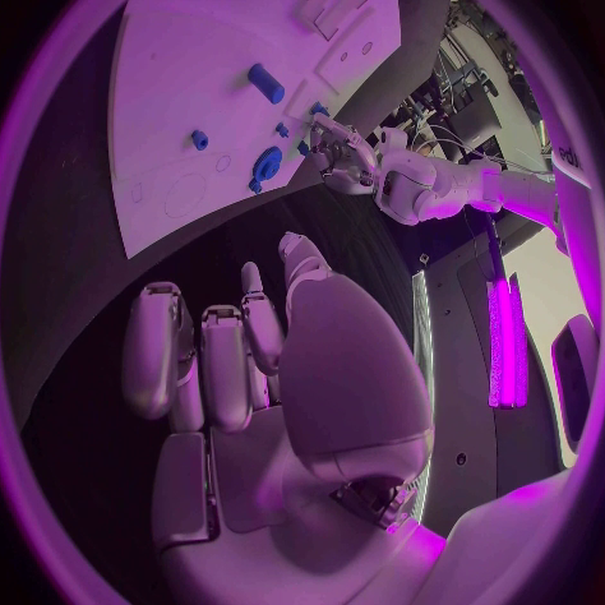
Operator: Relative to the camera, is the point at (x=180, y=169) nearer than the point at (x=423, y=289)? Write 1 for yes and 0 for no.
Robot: 1
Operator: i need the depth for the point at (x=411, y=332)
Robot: 6.2 ft
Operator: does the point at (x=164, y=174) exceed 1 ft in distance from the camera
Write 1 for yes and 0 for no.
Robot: 0
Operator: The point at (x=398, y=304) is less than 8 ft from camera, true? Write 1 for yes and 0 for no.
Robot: 1
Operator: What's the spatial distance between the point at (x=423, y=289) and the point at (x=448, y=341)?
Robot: 3.4 ft
